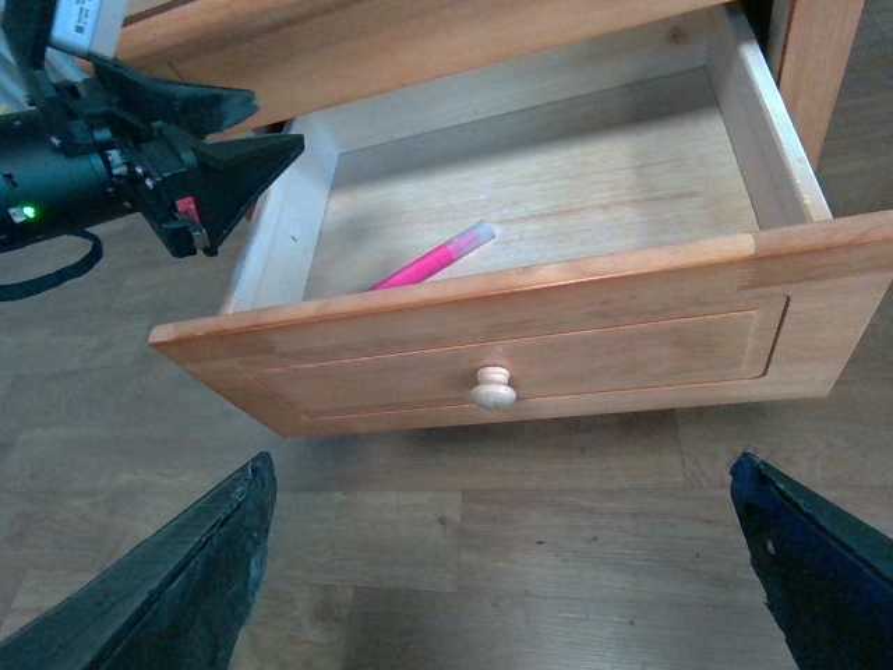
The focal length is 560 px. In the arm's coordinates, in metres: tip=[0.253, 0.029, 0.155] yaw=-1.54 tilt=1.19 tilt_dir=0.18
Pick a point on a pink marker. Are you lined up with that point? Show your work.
Pink marker: at (433, 260)
Going straight down, the gripper lands: below the picture
Error right in the picture ≈ -0.087 m
Error up in the picture ≈ 0.254 m
Picture right, in the arm's axes = (cos(yaw), sin(yaw)) = (cos(-1.54), sin(-1.54)) = (0.031, -1.000)
Picture up, in the arm's axes = (-sin(yaw), cos(yaw)) = (1.000, 0.031)
Move = error right × picture right + error up × picture up = -0.087 × (0.031, -1.000) + 0.254 × (1.000, 0.031) = (0.251, 0.095) m
Goal = tip + move = (0.253, 0.029) + (0.251, 0.095) = (0.504, 0.124) m
Distance to move = √(0.251² + 0.095²) = 0.268 m
Lined up (within 0.02 m)? 0.268 ≥ 0.02, so no
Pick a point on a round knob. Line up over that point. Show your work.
Round knob: at (493, 390)
Going straight down, the gripper lands: below the picture
Error right in the picture ≈ -0.038 m
Error up in the picture ≈ 0.116 m
Picture right, in the arm's axes = (cos(yaw), sin(yaw)) = (cos(-1.54), sin(-1.54)) = (0.031, -1.000)
Picture up, in the arm's axes = (-sin(yaw), cos(yaw)) = (1.000, 0.031)
Move = error right × picture right + error up × picture up = -0.038 × (0.031, -1.000) + 0.116 × (1.000, 0.031) = (0.115, 0.042) m
Goal = tip + move = (0.253, 0.029) + (0.115, 0.042) = (0.368, 0.071) m
Distance to move = √(0.115² + 0.042²) = 0.122 m
Lined up already (within 0.02 m)? 0.122 ≥ 0.02, so no
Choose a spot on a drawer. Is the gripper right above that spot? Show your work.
Drawer: at (627, 351)
Going straight down, the gripper lands: below the picture
Error right in the picture ≈ 0.033 m
Error up in the picture ≈ 0.127 m
Picture right, in the arm's axes = (cos(yaw), sin(yaw)) = (cos(-1.54), sin(-1.54)) = (0.031, -1.000)
Picture up, in the arm's axes = (-sin(yaw), cos(yaw)) = (1.000, 0.031)
Move = error right × picture right + error up × picture up = 0.033 × (0.031, -1.000) + 0.127 × (1.000, 0.031) = (0.128, -0.029) m
Goal = tip + move = (0.253, 0.029) + (0.128, -0.029) = (0.381, 0.000) m
Distance to move = √(0.128² + (-0.029)²) = 0.131 m
Lined up (within 0.02 m)? 0.131 ≥ 0.02, so no
